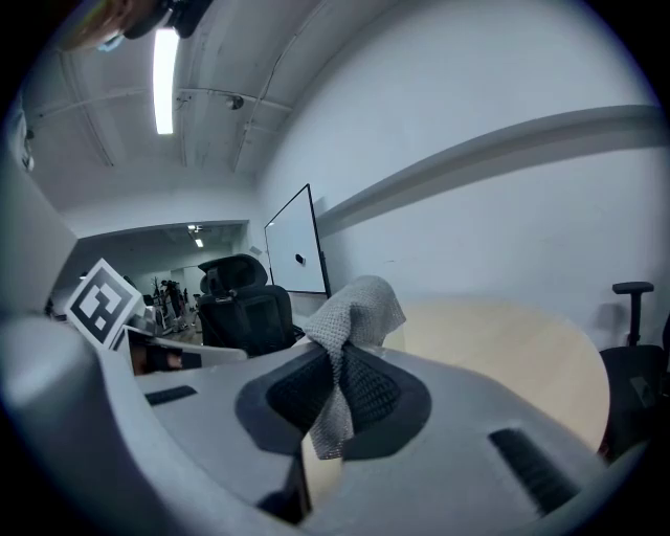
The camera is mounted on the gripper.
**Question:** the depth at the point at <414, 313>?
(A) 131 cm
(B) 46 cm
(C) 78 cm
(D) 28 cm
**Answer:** C

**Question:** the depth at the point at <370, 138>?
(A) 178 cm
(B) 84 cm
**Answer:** B

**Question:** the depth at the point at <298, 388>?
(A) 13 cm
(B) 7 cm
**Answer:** B

